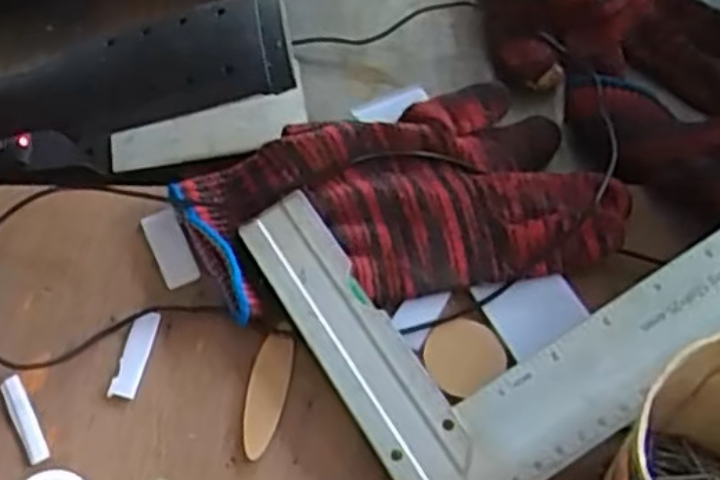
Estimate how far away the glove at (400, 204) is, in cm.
38.6
